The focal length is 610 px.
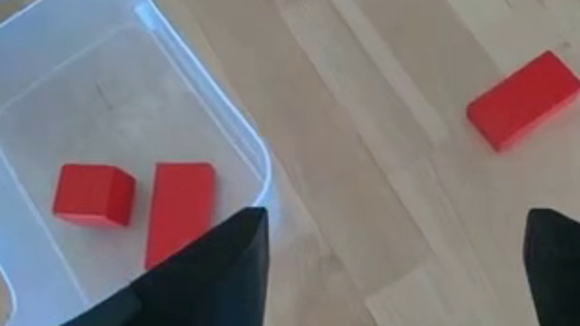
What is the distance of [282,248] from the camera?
34.2cm

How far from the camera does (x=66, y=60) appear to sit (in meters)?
0.403

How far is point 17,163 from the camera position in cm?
38.7

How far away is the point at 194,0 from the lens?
0.404 m

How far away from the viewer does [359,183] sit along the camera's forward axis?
346 mm

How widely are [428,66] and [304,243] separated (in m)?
0.130

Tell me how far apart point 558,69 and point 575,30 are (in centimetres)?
4.0

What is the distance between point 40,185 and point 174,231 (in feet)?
0.332

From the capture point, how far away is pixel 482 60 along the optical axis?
0.356 m

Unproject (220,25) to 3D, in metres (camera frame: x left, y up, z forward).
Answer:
(0.044, 0.090, 0.395)

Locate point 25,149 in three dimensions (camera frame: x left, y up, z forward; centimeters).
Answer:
(16.3, 0.9, 38.9)

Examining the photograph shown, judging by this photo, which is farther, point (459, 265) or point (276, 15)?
point (276, 15)

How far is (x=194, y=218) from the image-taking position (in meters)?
0.337

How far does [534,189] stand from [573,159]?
0.029 m

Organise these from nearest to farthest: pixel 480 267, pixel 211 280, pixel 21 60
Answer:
pixel 211 280 < pixel 480 267 < pixel 21 60

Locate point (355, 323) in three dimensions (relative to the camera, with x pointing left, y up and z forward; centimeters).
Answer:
(-3.5, -8.5, 32.2)

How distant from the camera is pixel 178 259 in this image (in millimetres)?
87

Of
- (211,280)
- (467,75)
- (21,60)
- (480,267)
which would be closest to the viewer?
(211,280)

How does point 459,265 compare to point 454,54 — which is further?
point 454,54

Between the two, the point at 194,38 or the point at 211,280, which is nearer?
the point at 211,280

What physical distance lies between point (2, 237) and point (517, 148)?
28.5 centimetres

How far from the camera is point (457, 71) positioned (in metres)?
0.357

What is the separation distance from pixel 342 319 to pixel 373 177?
0.081 metres
